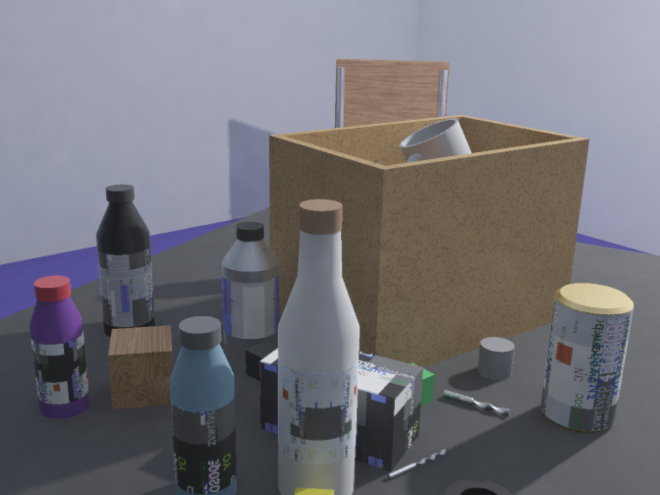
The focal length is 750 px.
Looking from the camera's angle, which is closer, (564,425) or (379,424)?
(379,424)

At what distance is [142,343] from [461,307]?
331 mm

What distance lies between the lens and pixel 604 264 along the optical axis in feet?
3.63

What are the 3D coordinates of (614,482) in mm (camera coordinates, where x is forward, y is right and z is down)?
(610, 230, 190)

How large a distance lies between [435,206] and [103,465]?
38.2cm

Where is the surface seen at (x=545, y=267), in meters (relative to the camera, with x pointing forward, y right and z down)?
(0.868, 0.248, 0.023)

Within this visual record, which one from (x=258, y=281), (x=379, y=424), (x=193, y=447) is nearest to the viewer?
(x=193, y=447)

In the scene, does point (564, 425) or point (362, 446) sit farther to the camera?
point (564, 425)

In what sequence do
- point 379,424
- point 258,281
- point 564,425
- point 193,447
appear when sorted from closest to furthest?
point 193,447
point 379,424
point 564,425
point 258,281

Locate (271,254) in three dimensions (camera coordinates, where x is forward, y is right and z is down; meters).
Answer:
(0.806, -0.063, 0.008)

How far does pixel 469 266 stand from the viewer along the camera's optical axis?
0.79m

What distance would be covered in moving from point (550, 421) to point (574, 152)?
0.31 m

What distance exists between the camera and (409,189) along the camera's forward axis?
0.71m

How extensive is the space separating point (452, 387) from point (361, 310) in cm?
11.8

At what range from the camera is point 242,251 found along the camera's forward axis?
0.79 metres

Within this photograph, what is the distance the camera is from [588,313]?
2.098ft

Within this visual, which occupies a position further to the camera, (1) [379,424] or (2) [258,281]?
(2) [258,281]

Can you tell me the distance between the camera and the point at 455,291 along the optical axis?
78.6cm

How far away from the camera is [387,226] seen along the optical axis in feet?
2.31

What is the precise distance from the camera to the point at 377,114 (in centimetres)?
285.0

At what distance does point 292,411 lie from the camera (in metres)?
0.55

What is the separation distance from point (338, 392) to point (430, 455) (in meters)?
0.14

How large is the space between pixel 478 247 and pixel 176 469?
15.36 inches
